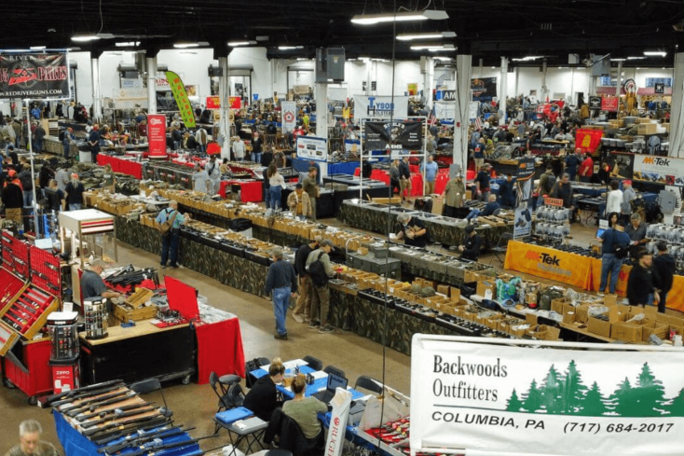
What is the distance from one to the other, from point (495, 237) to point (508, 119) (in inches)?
1119

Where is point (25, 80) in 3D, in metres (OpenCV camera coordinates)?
(-5.52, -2.57, 13.30)

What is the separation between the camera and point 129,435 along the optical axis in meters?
6.86

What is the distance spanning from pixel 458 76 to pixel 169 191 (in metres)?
8.96

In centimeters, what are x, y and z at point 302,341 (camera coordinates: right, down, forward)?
(-58, 165, 1111)

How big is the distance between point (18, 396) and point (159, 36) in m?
20.7

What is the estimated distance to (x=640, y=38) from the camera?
23.4m

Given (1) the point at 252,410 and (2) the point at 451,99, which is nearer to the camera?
(1) the point at 252,410

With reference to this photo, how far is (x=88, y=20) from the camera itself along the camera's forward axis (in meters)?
23.0

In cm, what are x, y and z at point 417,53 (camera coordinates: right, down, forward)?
(349, -803, 3575)

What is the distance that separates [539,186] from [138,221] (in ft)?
30.2

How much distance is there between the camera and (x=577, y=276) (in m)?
14.1

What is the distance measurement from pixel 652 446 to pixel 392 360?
6.84 metres

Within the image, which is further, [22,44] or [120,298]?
[22,44]

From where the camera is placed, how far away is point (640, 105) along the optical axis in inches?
1879

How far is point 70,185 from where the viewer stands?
1797 cm

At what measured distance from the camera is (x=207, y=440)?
8152mm

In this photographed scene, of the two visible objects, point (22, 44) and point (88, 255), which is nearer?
point (88, 255)

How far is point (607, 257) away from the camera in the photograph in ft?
43.8

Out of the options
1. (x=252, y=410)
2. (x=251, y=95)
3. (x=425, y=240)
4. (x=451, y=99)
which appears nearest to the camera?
(x=252, y=410)

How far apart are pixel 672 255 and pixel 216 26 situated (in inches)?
625

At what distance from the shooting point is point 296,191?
17.4m

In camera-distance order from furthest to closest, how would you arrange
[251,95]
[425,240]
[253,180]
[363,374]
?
[251,95] → [253,180] → [425,240] → [363,374]
